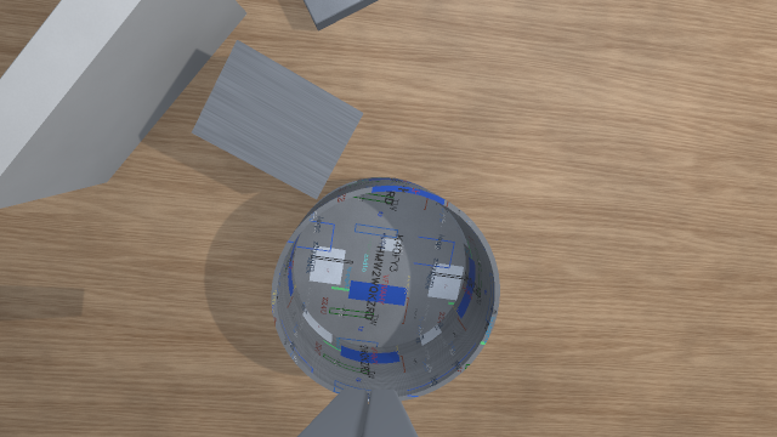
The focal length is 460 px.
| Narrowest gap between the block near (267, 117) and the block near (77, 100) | 0.022 m |
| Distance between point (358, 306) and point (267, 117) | 0.146 m |
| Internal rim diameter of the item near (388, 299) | 0.122 m |
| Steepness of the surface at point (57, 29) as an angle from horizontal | 0 degrees |
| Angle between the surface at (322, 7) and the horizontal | 0 degrees |
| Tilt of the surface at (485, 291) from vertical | 2 degrees |
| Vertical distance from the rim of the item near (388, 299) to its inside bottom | 0.058 m |
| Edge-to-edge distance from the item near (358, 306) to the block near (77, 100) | 0.104 m |
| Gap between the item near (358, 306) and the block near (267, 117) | 0.004 m |
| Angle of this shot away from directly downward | 13 degrees |
